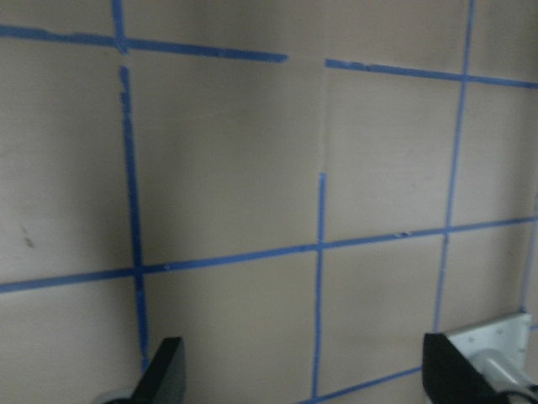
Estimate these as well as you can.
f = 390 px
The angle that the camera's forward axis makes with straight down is 28°.
